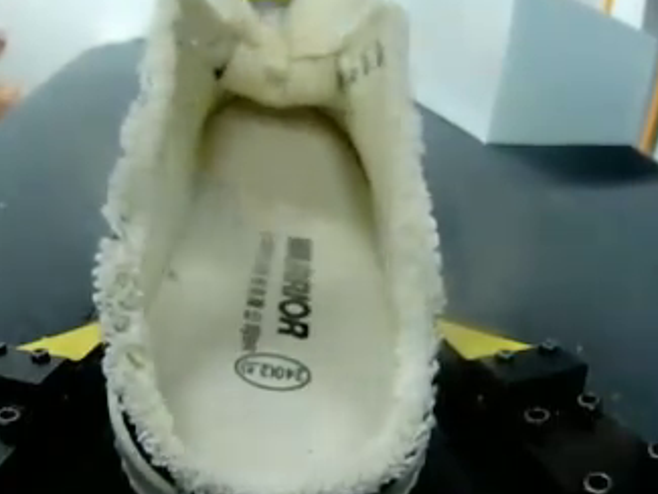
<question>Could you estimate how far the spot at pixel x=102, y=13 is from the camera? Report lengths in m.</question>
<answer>I'd say 1.151m.</answer>
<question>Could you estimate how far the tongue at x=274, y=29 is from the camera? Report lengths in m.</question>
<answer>I'd say 0.172m.</answer>
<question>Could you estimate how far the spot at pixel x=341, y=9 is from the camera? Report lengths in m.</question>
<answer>I'd say 0.164m.</answer>
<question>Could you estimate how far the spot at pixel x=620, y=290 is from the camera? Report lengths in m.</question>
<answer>I'd say 0.184m.</answer>
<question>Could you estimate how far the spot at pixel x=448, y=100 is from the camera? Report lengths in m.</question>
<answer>I'd say 0.369m.</answer>
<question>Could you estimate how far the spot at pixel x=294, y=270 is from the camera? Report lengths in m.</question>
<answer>I'd say 0.129m.</answer>
